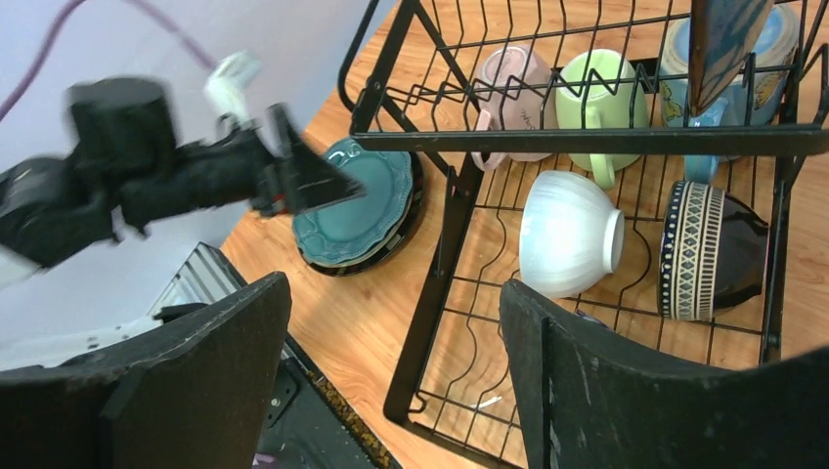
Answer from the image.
Q: Should a hand pushing the pink mug @ (522, 106) toward the gripper rest on its right side, camera's view?
A: yes
Q: Spin the picture half a turn in its own plane. Which side of the blue mug @ (775, 46) is the pink mug @ (522, 106) on then, left or right?
A: right
Q: Which way does the blue mug @ (775, 46) slide in the picture if it's pulled away from the pale-green mug @ (605, 105), right or left?
A: right
